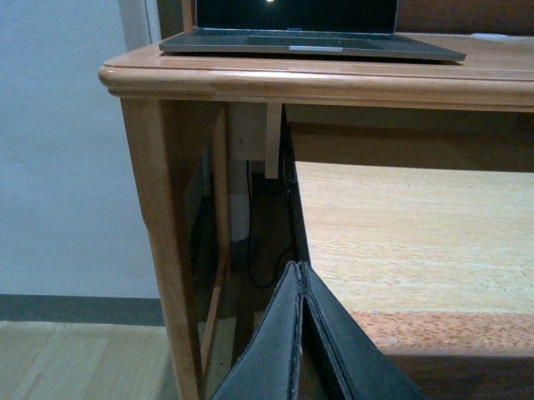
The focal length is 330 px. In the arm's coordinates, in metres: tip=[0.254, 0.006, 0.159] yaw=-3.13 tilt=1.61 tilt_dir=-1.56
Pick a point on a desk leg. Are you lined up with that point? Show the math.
Desk leg: pixel (159, 234)
Where the gripper would land if lowered straight down: (283, 396)
Offset right in the image ≈ -0.123 m
Offset up in the image ≈ 0.232 m
Image right, in the arm's axes = (cos(yaw), sin(yaw)) = (cos(-3.13), sin(-3.13)) = (-1.000, -0.012)
Image up, in the arm's axes = (-sin(yaw), cos(yaw)) = (0.012, -1.000)
Move = offset right × image right + offset up × image up = -0.123 × (-1.000, -0.012) + 0.232 × (0.012, -1.000) = (0.126, -0.231) m
Goal = tip + move = (0.254, 0.006) + (0.126, -0.231) = (0.380, -0.225) m
Length of the move = √(0.126² + (-0.231)²) = 0.263 m
Lined up (within 0.02 m)? 0.263 ≥ 0.02, so no
